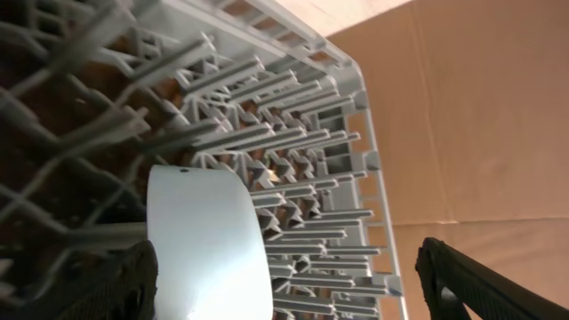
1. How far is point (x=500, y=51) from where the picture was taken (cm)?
Approx. 45.7 cm
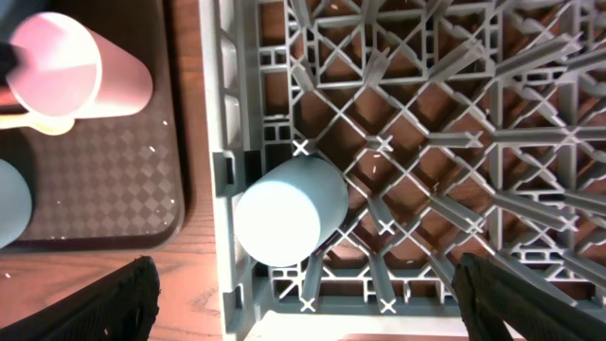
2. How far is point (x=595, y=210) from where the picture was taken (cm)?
Approx. 22.6 cm
